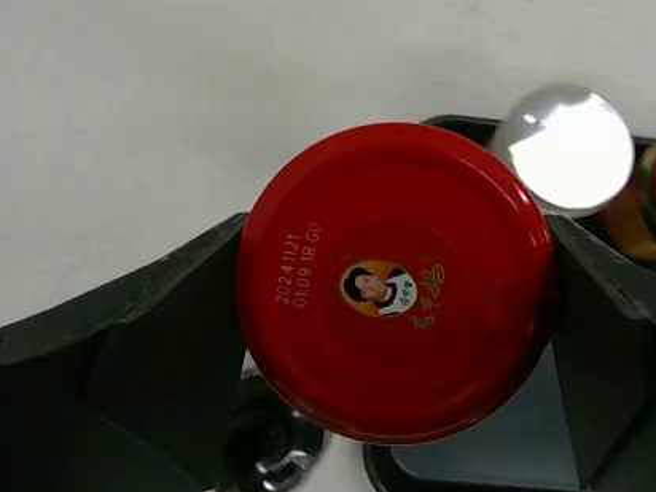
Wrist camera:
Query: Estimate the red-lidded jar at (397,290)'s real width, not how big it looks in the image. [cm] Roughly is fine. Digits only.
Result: 6
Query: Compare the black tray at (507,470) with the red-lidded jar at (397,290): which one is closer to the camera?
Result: red-lidded jar
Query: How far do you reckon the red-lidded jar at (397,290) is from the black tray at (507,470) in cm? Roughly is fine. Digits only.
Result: 31
